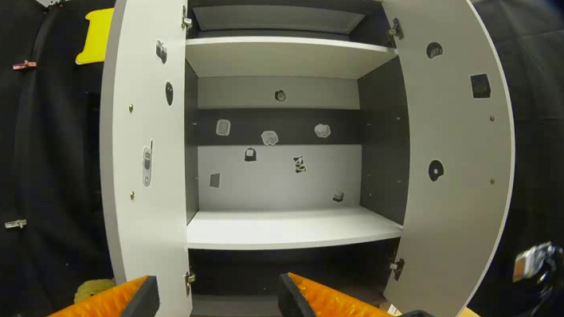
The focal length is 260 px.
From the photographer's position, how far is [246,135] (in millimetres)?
708

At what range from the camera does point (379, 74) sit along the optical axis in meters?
0.612

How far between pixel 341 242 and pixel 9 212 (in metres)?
1.075

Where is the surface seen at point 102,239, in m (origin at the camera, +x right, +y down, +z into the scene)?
(-0.670, 0.366, 0.754)

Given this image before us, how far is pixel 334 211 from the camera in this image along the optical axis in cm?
68.8

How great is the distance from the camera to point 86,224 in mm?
724

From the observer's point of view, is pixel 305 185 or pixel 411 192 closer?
pixel 411 192

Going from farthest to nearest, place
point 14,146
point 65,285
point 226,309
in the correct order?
1. point 65,285
2. point 14,146
3. point 226,309

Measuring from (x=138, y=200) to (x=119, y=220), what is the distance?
0.047 meters

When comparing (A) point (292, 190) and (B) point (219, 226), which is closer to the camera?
(B) point (219, 226)

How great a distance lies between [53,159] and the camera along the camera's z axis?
66.8cm

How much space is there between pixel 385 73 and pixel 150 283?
0.667 metres

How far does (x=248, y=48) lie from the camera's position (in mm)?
508

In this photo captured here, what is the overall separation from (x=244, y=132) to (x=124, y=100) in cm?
50.6

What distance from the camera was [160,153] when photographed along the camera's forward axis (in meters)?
0.310

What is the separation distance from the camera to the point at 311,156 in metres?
0.742

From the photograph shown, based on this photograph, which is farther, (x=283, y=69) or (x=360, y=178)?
(x=360, y=178)

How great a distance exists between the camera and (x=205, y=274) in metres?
0.614

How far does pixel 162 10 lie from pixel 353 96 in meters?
0.614

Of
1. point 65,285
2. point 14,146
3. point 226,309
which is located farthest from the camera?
point 65,285

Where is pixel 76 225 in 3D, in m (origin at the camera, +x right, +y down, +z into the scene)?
(-0.762, 0.300, 0.706)

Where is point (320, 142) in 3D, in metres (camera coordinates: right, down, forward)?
(0.115, -0.051, 0.745)

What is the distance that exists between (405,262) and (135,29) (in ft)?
2.145
